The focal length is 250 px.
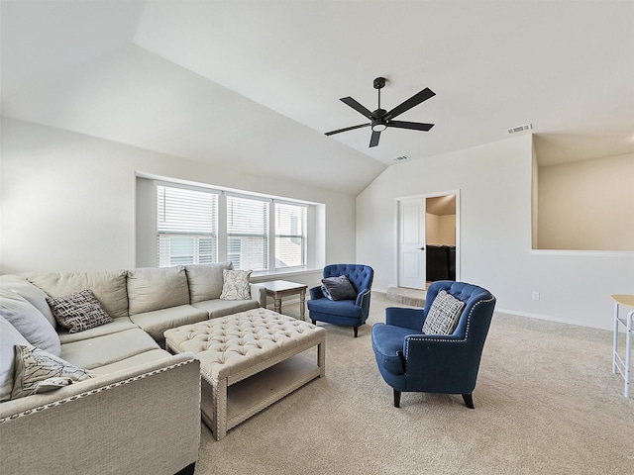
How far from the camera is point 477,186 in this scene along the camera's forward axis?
4656mm

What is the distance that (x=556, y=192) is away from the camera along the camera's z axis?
5453mm

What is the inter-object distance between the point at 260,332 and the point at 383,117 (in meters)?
2.37

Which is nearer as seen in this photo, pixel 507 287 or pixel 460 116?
pixel 460 116

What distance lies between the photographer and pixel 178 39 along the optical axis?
7.12 feet

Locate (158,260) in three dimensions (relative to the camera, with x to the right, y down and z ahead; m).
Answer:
(-2.32, 0.34, 3.73)

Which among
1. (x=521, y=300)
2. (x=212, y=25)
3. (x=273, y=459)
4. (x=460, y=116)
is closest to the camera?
(x=273, y=459)

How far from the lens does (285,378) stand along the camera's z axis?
218cm

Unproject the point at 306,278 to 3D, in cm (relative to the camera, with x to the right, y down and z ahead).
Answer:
(-23, 90, 557)

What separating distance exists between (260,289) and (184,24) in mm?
2811

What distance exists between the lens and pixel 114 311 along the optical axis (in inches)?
105

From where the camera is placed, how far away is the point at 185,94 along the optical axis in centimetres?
276

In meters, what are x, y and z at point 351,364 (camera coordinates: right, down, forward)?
(0.35, 1.29, 2.56)

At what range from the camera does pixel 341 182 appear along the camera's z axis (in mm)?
5789

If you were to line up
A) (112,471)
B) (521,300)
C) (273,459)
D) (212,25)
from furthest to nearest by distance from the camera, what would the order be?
(521,300) > (212,25) > (273,459) > (112,471)

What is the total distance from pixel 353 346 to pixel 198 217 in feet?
10.2

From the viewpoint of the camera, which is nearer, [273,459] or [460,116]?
[273,459]

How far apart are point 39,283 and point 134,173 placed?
1.53 metres

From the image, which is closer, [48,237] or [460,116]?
[48,237]

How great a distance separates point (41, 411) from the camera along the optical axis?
2.89 ft

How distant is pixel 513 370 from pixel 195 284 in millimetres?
3645

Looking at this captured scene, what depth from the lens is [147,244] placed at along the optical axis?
11.8ft

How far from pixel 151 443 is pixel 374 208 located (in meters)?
5.81
